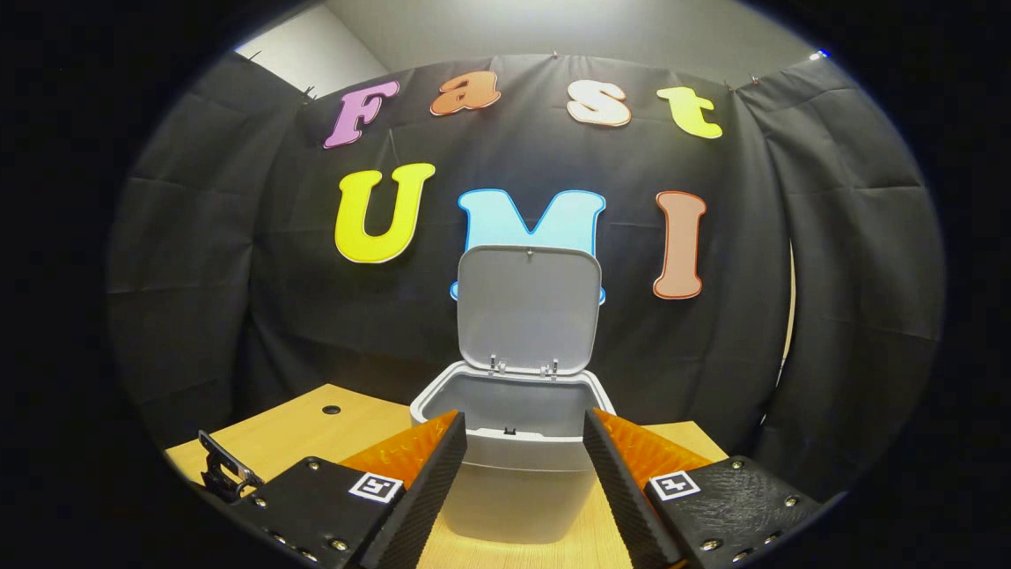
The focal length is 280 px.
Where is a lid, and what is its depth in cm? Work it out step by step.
Position in the image: (527, 302)
Endpoints: (457, 305), (597, 314)
Apparent size = √((597 - 457)² + (314 - 305)²) = 140 px
True size ≈ 19.3 cm
Distance from the camera = focal length · true size / apparent size = 280 · 19.3 / 140 = 38.6 cm
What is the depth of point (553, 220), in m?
0.59
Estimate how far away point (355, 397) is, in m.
0.66
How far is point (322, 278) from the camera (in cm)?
64.6
